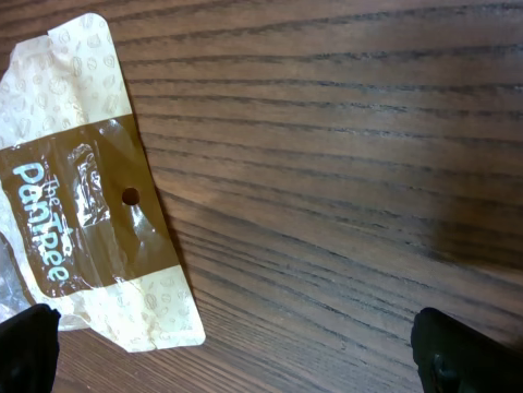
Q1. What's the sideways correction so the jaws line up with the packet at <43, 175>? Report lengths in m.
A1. Left by 0.087 meters

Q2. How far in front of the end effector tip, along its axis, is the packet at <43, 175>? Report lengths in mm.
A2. About 69 millimeters

